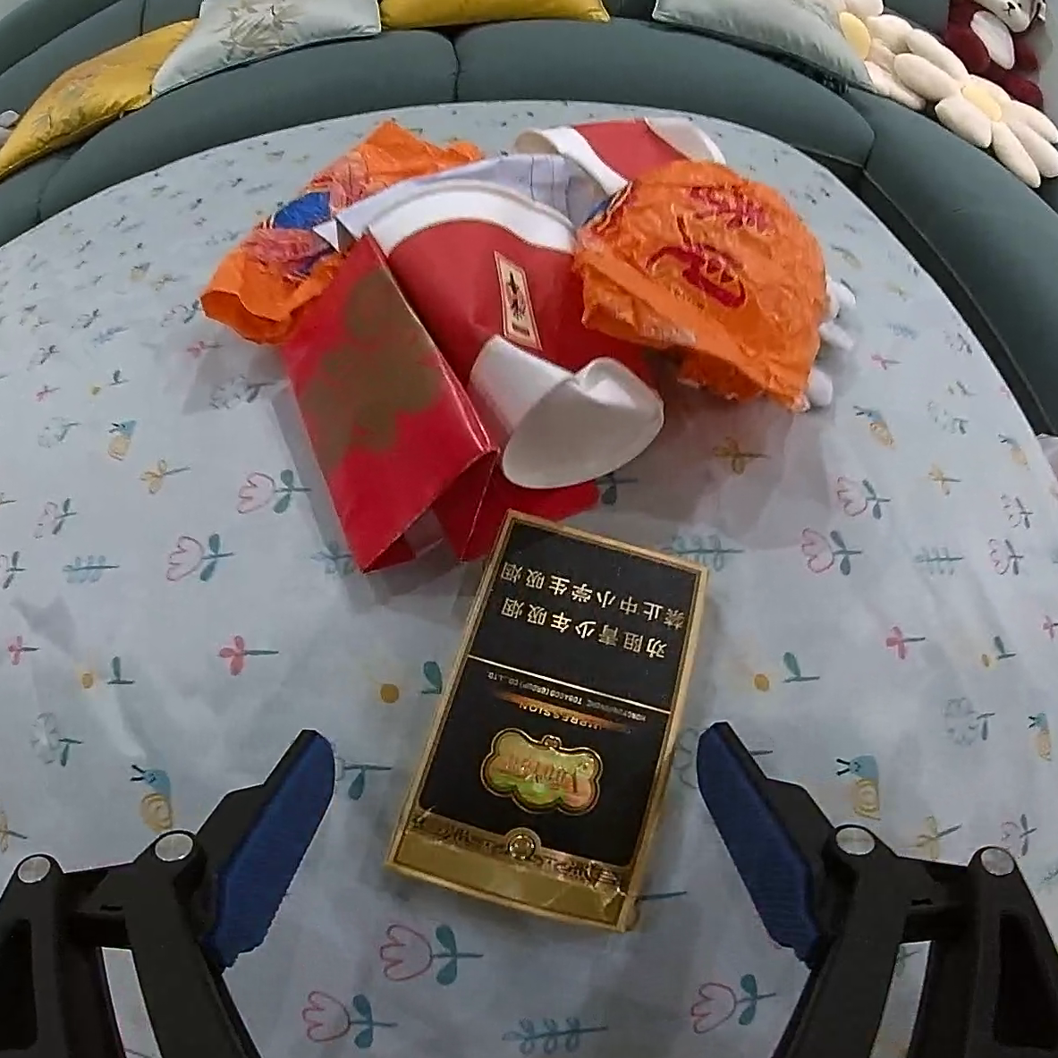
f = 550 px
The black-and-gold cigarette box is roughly 2.1 inches across.
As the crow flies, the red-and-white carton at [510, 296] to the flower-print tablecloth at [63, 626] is 6.7 inches.
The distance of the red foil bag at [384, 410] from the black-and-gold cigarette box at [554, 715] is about 3.2 inches.
